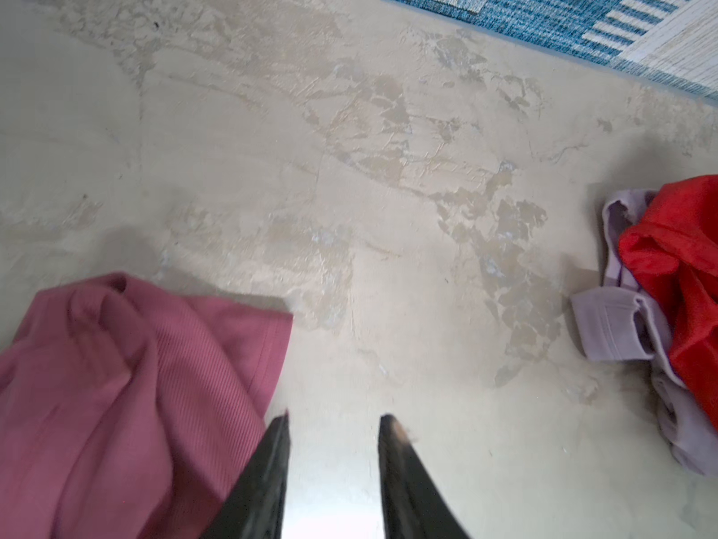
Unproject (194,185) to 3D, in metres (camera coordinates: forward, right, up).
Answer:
(0.217, -0.125, 0.060)

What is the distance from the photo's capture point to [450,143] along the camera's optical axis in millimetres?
299

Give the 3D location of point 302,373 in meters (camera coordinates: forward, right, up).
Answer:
(0.227, -0.044, -0.073)

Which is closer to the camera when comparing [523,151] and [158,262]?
[158,262]

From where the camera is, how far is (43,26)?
0.643 feet

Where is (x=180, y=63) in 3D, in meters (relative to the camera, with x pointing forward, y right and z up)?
(0.225, -0.142, 0.154)

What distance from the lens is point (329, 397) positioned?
0.757ft

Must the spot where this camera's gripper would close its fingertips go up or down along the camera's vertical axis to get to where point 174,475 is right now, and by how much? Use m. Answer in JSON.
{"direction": "down", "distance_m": 0.043}

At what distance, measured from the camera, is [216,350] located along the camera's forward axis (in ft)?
0.554

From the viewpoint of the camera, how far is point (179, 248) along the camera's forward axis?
20.9cm

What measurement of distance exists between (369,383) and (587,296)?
22.5 cm

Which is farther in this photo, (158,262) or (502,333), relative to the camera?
(502,333)

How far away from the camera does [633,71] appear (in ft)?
1.428

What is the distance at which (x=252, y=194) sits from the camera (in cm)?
23.1

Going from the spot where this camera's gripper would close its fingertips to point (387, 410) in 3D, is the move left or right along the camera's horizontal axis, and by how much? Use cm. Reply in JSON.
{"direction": "right", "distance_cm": 3.0}

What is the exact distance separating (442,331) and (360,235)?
105 millimetres

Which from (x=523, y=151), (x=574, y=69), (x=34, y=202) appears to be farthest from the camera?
(x=574, y=69)

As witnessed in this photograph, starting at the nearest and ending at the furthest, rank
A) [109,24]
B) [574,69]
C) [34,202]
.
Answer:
[34,202] → [109,24] → [574,69]

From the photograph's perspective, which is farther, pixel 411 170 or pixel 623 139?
pixel 623 139

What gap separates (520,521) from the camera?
0.888 feet

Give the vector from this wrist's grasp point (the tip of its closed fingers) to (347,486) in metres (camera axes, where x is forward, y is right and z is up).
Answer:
(0.132, -0.001, -0.101)

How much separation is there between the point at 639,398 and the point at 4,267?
0.544 m

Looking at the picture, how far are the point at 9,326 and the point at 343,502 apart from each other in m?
0.247

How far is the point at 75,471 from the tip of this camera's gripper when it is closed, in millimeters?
120

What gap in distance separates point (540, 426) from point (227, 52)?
1.340 ft

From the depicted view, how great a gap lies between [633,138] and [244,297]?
18.80 inches

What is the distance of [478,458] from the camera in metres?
0.265
